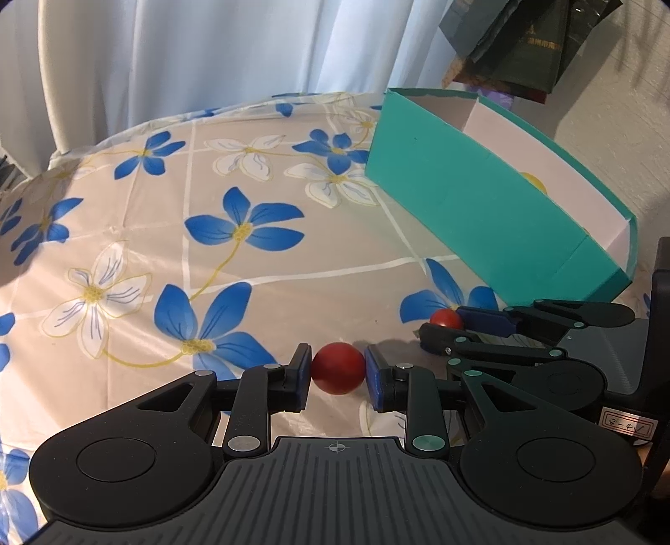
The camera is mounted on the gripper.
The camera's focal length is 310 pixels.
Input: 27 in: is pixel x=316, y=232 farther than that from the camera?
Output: No
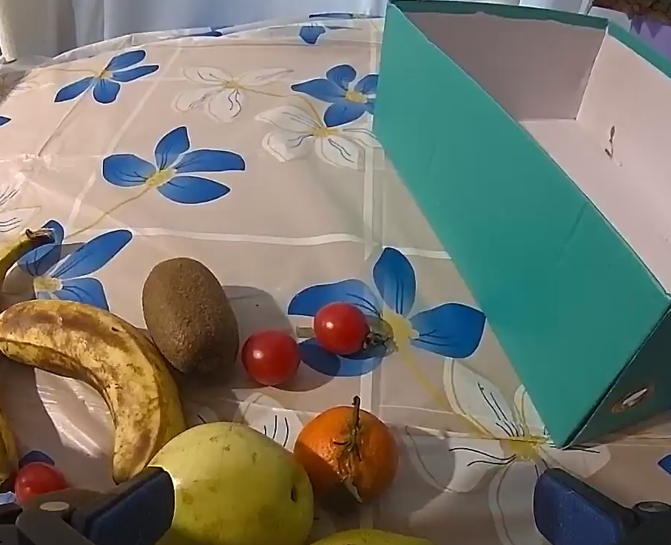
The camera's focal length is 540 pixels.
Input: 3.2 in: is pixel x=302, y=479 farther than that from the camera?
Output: Yes
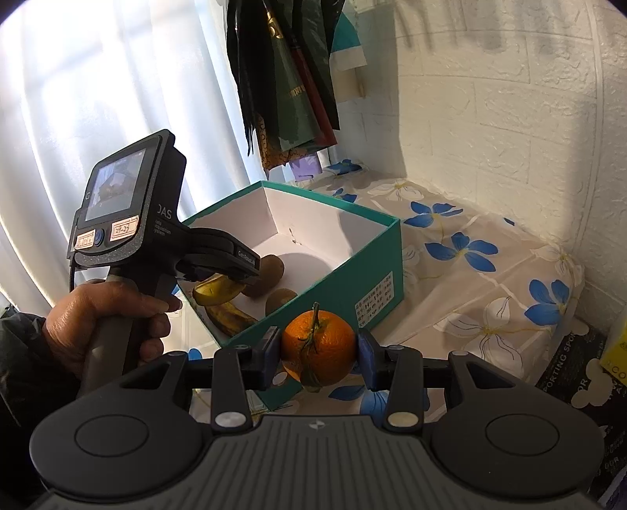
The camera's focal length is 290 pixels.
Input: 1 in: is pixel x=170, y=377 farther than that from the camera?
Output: Yes
